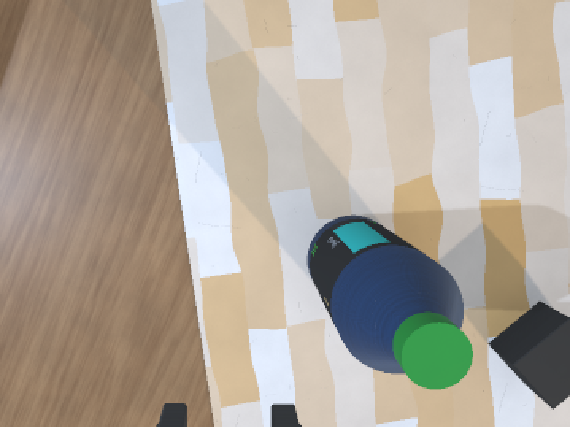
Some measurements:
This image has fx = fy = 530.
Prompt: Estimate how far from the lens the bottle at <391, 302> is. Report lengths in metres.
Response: In this image, the depth of the bottle at <391, 302> is roughly 0.260 m.

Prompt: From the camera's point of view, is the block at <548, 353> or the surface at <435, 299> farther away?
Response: As for the surface at <435, 299> and the block at <548, 353>, the farther away is the block at <548, 353>.

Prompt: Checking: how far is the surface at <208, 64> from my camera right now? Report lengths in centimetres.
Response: The surface at <208, 64> sits 37.4 cm from the camera.

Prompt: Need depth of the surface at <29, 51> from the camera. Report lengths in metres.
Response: The distance between the lens and the surface at <29, 51> is 0.362 m.

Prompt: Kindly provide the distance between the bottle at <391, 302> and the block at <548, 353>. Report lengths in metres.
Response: The direct distance between the bottle at <391, 302> and the block at <548, 353> works out to 0.189 m.

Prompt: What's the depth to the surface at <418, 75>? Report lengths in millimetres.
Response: From the lens, the surface at <418, 75> is about 388 mm away.

